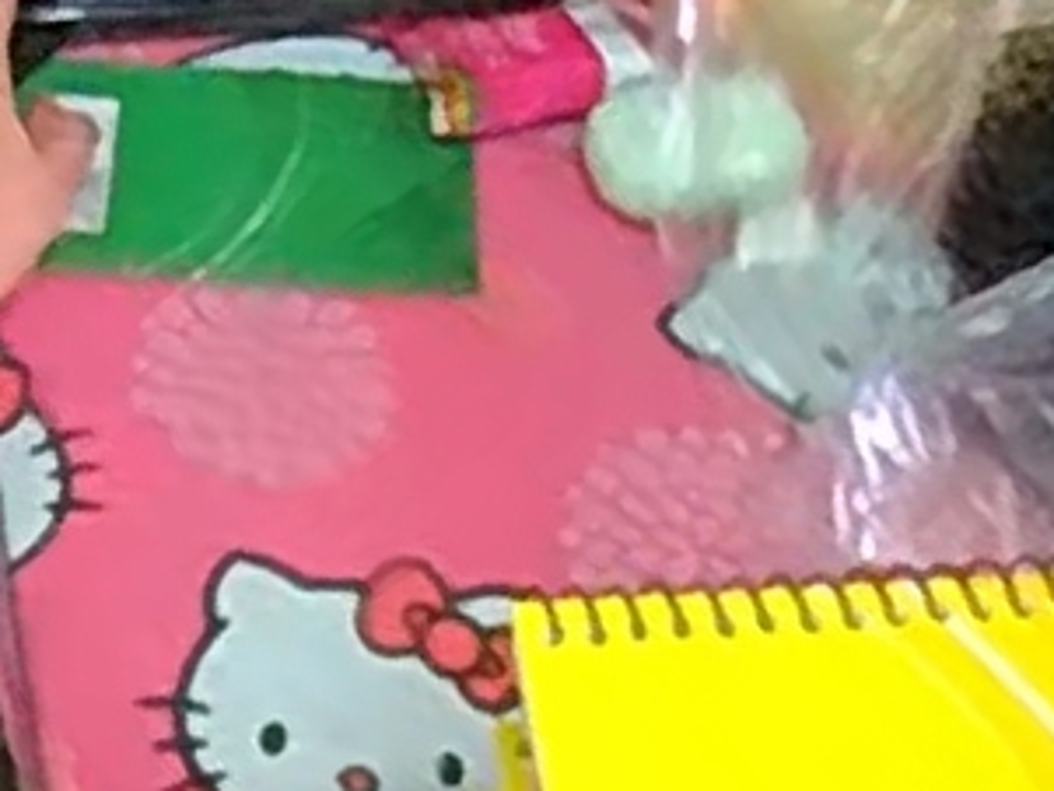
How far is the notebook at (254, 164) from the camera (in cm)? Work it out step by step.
Endpoints: (46, 257), (479, 275)
Physical size ~ 11.7 cm
Size in pixels = sqrt((479 - 46)**2 + (275 - 257)**2) = 433 px
Focal length ~ 2220 px
Distance = focal length * physical size / size in pixels = 2220 * 11.7 / 433 = 60.0 cm
